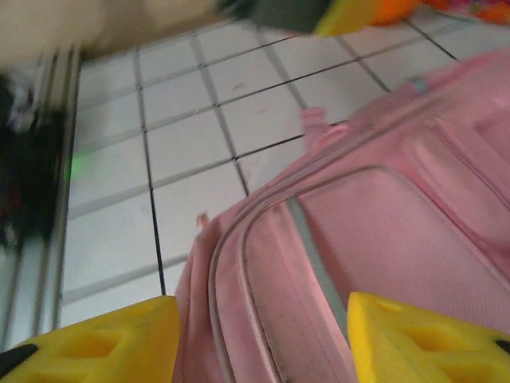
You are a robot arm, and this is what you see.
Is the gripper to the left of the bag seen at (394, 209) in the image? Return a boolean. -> True
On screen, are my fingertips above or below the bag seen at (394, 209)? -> Below.
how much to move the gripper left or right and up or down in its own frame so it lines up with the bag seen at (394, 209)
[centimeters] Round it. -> Right by 10 cm / down by 4 cm.
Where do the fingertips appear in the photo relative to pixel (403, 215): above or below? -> Below.
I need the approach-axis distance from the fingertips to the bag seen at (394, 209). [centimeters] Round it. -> Approx. 13 cm.
